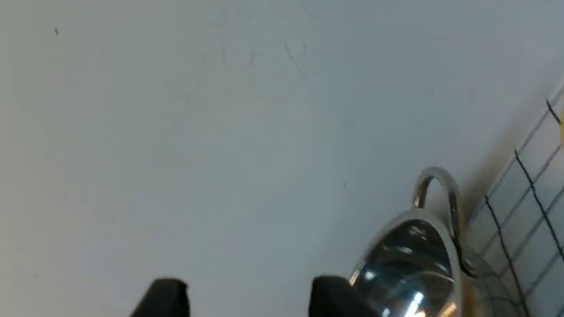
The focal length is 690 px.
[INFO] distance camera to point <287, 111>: 58.7 cm.
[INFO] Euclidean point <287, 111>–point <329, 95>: 3.8 cm.
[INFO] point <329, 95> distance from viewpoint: 57.8 cm.
